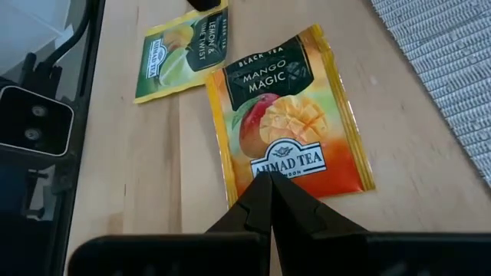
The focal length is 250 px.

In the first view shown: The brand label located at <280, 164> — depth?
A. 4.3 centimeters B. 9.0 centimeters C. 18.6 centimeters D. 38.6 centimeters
B.
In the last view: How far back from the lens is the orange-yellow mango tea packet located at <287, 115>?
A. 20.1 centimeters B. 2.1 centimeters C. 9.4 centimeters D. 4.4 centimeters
C.
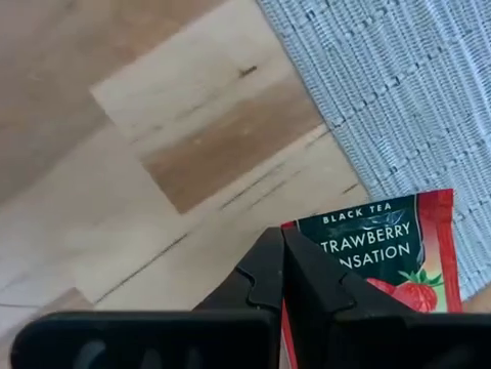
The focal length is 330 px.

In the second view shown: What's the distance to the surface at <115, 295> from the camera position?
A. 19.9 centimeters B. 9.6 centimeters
B.
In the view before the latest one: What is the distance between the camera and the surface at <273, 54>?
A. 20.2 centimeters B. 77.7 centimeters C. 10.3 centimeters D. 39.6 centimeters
C.
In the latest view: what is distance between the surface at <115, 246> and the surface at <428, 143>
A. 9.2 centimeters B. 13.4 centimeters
A.
